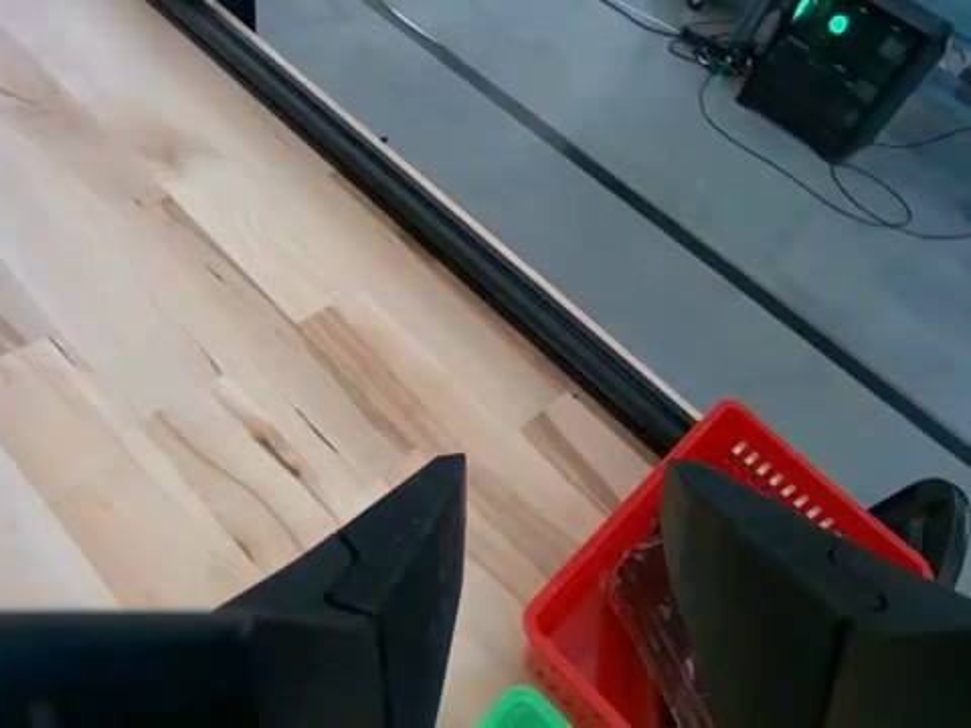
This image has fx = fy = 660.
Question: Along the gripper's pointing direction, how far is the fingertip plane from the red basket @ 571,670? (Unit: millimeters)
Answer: About 70 millimetres

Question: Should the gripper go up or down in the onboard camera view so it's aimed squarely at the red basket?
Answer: Down

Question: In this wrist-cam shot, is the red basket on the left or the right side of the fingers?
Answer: Right

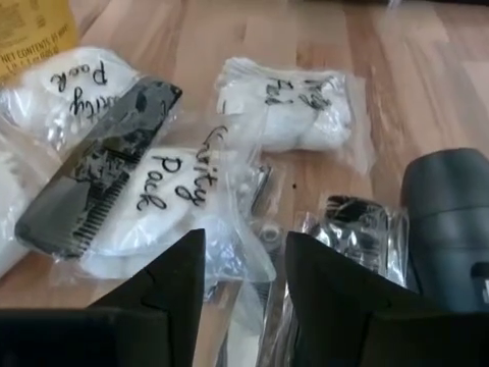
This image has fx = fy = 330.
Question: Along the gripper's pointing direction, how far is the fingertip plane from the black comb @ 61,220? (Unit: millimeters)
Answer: About 22 millimetres

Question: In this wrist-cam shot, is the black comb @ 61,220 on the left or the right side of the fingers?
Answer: Left

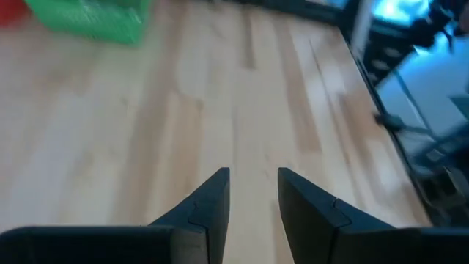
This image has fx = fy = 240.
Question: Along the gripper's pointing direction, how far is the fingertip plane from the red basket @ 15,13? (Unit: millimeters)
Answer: About 269 millimetres

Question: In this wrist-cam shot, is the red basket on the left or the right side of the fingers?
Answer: Left

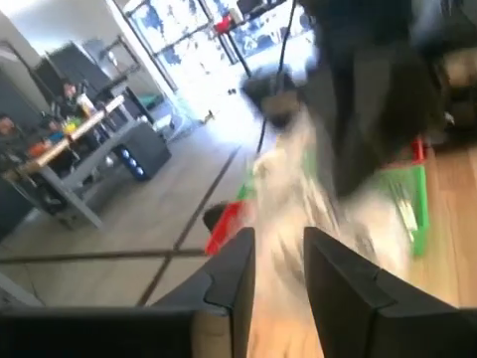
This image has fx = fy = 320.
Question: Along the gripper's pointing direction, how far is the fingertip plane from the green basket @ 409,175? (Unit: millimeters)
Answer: About 305 millimetres

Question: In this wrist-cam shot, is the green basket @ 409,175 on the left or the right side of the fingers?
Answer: Right

